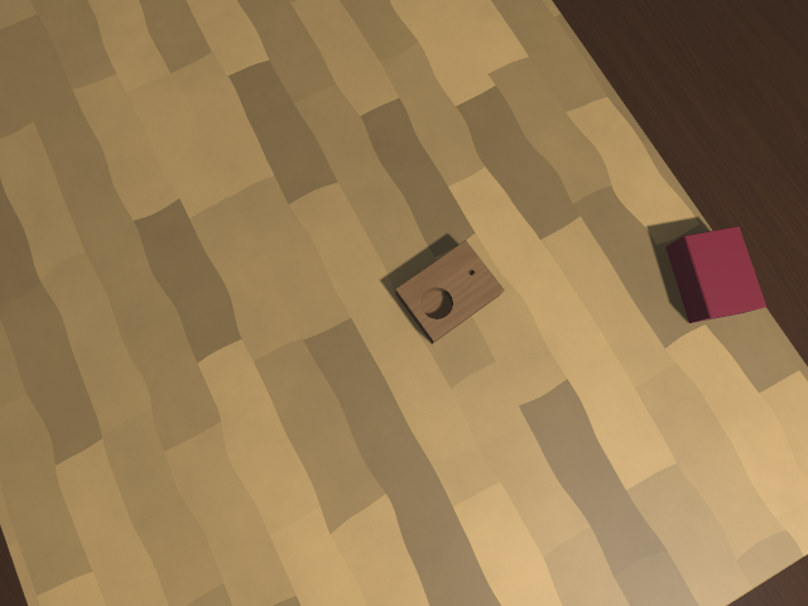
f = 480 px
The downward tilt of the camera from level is 78°.
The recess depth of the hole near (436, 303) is 0.011 meters.
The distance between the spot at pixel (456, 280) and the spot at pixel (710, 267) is 0.187 meters.
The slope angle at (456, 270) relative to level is 0°.
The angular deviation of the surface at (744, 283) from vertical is 90°.
